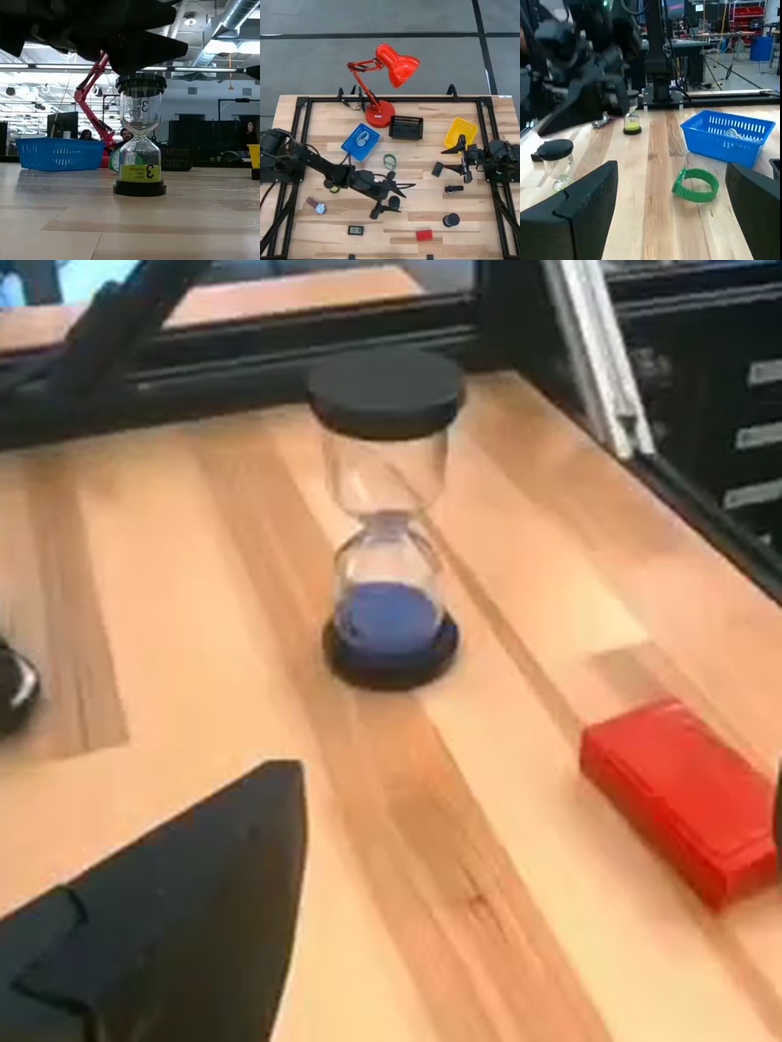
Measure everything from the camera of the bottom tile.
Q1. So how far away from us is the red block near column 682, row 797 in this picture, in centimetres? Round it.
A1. ~27 centimetres

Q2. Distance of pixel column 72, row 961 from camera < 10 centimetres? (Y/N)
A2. Y

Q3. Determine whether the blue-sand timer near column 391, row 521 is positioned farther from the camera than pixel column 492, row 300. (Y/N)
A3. N

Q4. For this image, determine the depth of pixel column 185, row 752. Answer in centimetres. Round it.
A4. ~31 centimetres

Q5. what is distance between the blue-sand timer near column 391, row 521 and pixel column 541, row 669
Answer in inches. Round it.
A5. ~3 inches

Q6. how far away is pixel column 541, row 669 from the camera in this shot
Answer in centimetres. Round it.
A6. ~33 centimetres

